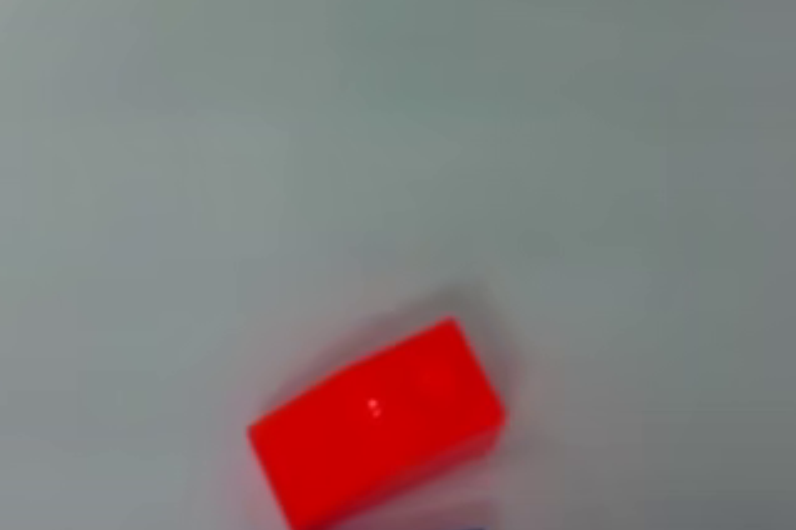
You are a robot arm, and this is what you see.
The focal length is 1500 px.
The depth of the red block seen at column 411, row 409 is 8 in.
